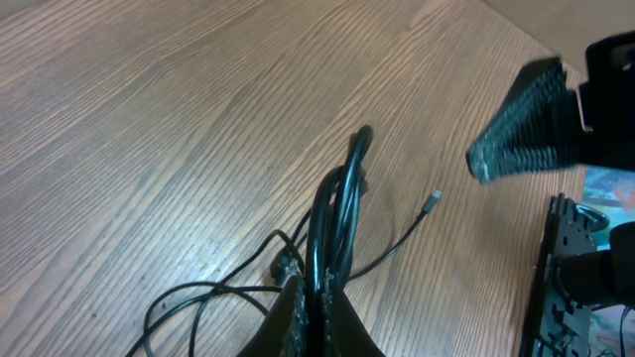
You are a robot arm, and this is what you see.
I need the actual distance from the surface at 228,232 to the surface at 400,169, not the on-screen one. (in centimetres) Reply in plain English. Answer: The distance from the surface at 228,232 to the surface at 400,169 is 25 centimeters.
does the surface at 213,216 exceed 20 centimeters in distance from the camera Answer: Yes
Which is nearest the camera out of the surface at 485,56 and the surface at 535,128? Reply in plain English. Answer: Depth-wise, of the surface at 485,56 and the surface at 535,128, the nearer is the surface at 535,128.
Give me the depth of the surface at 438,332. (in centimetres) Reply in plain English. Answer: In camera coordinates, the surface at 438,332 has a depth of 38 centimeters.
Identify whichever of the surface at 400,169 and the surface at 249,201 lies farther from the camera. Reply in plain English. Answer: Ranking the surface at 400,169 and the surface at 249,201 by depth, the farther comes out as the surface at 400,169.
